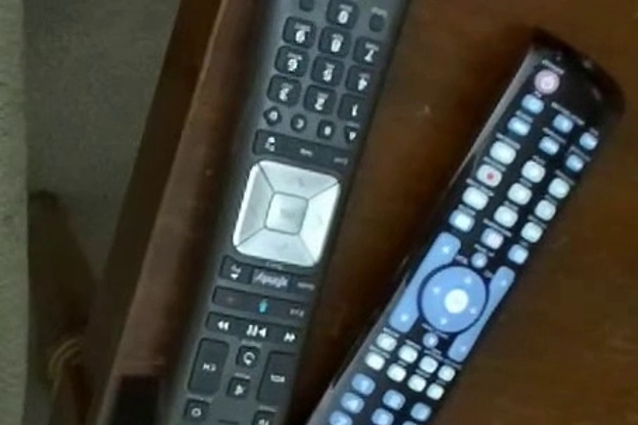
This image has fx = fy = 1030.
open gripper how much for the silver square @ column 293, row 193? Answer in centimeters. around 3.2 cm
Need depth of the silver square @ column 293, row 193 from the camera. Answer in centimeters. around 35.8 cm
